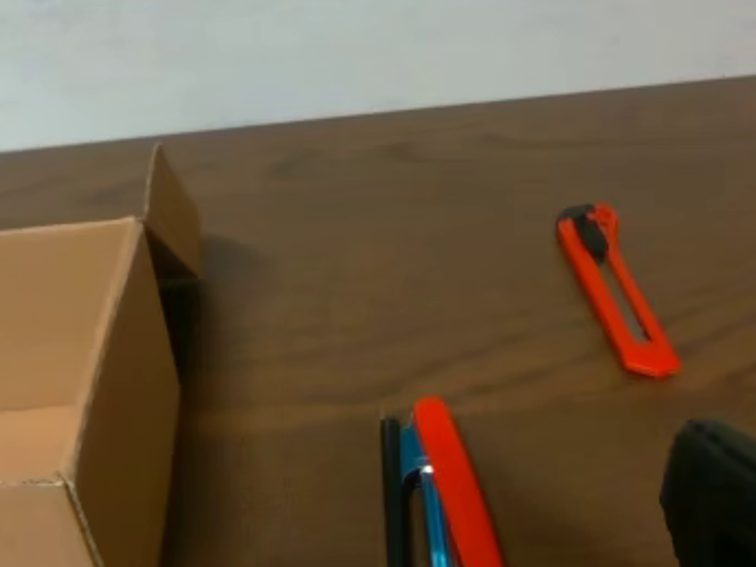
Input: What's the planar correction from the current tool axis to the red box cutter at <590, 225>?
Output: Go 6.7 inches to the right and 4.3 inches down.
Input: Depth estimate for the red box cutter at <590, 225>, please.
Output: Its depth is about 16.5 inches.
